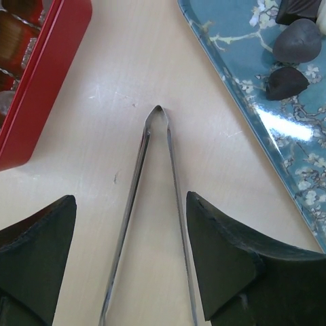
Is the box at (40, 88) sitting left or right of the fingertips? left
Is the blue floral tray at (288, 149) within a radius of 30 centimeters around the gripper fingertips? yes
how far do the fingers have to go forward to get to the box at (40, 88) 4.4 inches
